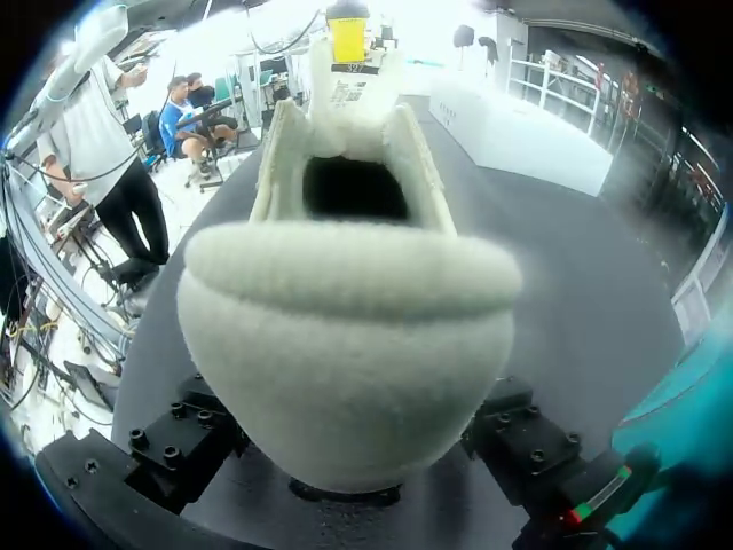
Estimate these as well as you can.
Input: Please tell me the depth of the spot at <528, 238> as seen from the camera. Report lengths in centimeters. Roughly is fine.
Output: 19
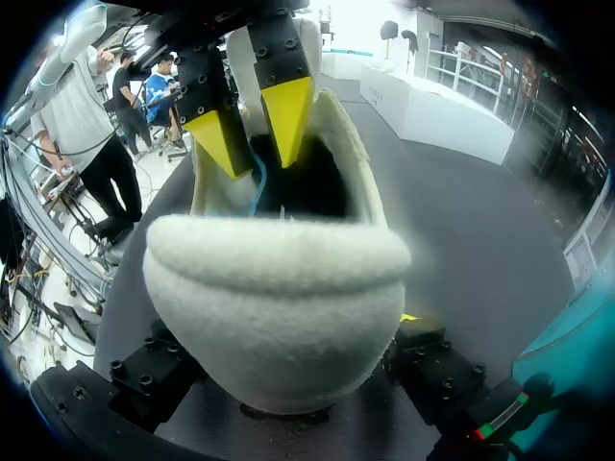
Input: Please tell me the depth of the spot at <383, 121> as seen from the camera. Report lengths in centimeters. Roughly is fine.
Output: 35
